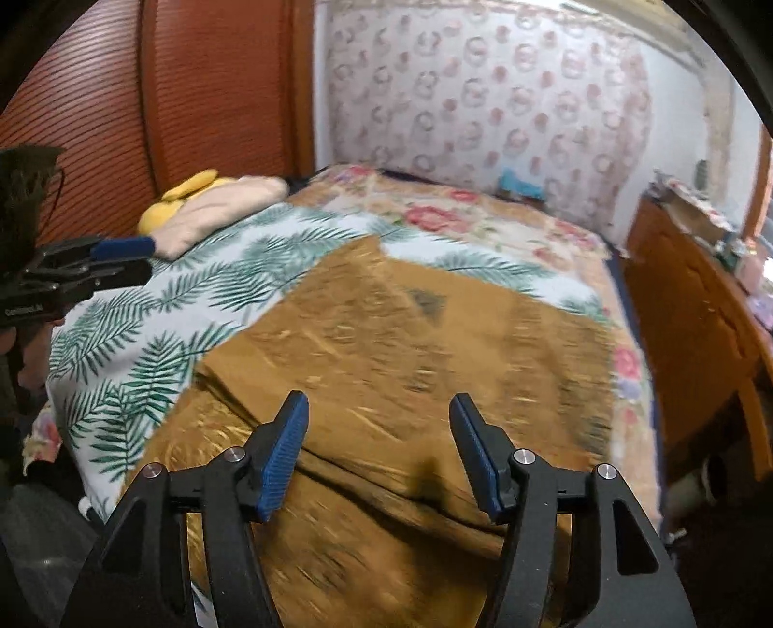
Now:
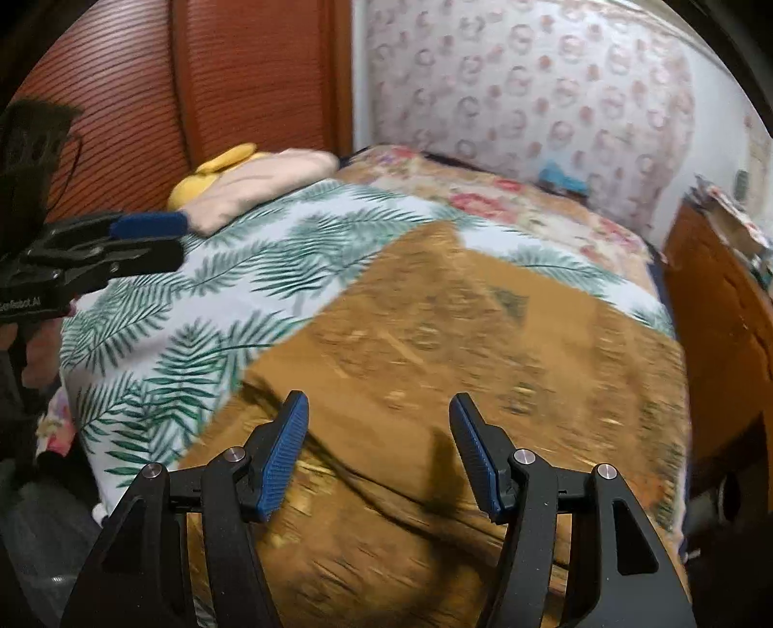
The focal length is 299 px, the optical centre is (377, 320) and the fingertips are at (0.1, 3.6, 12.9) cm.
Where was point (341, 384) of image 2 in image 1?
[270, 372]
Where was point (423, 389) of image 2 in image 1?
[337, 374]
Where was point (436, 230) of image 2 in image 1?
[360, 244]
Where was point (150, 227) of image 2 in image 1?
[124, 249]
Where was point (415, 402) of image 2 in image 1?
[325, 382]
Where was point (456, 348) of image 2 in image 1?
[368, 341]
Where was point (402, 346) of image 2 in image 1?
[321, 341]
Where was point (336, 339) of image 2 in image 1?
[268, 337]
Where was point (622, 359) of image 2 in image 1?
[538, 343]
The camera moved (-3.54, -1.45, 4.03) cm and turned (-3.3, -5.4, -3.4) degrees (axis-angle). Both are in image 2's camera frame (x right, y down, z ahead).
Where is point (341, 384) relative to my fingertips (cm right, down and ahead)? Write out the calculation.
In image 1: (270, 372)
Lens distortion: too large to triangulate
Estimated depth ≈ 15.2 cm
Right of the camera = (x - centre x) * depth / focal length = (341 - 377) * 15.2 / 299 = -1.8 cm
Down from the camera = (y - centre y) * depth / focal length = (384 - 320) * 15.2 / 299 = 3.3 cm
From the fingertips = (right, down, depth) - fingertips = (-1.8, 3.3, 15.2) - (0.1, 3.6, 12.9) = (-1.9, -0.3, 2.3) cm
Would the fingertips close on that exact spot? no
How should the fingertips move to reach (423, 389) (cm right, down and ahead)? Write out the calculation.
In image 1: (337, 374)
Lens distortion: small
Corrected for the turn = (337, 374) rotated by (3.3, 5.4, 3.4) degrees = (363, 354)
Disparity in x = 363 - 423 = -60 px
Pixels from centre = 363 - 377 = -14 px
Depth = (focal length * move right - pixels from centre * move ahead) / disparity = (299 * (-3.54) - (-14) * 4.03) / (-60) = (-1058.46 - (-56.42)) / (-60) = -1002.04 / (-60) = 16.7 cm
Right of the camera ≈ 2.7 cm
Down from the camera ≈ 4.0 cm
From the fingertips = (right, down, depth) - fingertips = (2.7, 4.0, 16.7) - (0.1, 3.6, 12.9) = (2.6, 0.4, 3.8) cm
Would the fingertips close on that exact spot? no
